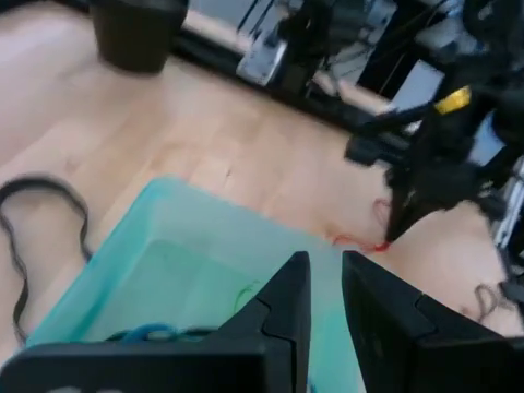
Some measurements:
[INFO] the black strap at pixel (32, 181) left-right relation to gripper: left
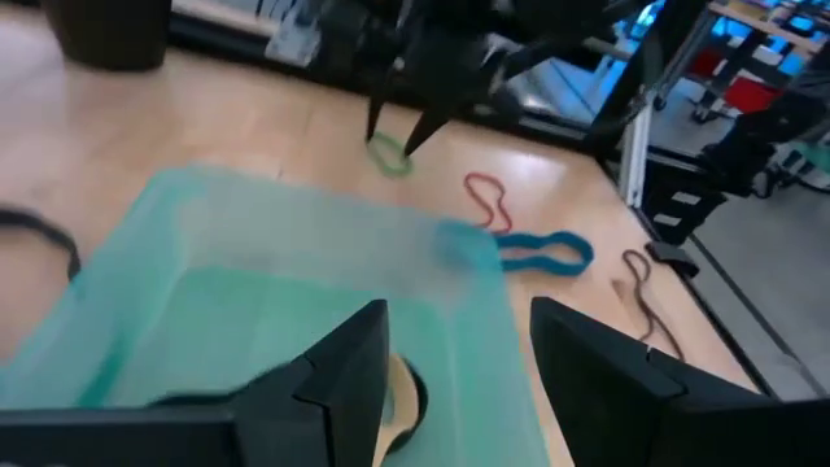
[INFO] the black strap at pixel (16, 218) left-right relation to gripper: left
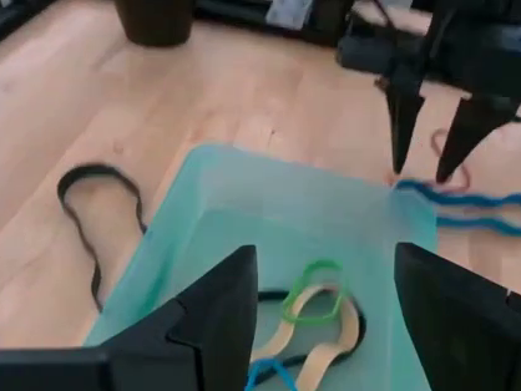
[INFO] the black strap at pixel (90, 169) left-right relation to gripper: left
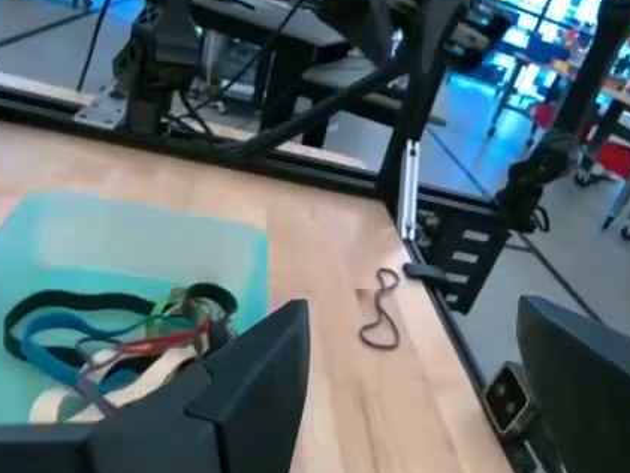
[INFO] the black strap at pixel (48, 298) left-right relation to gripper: left
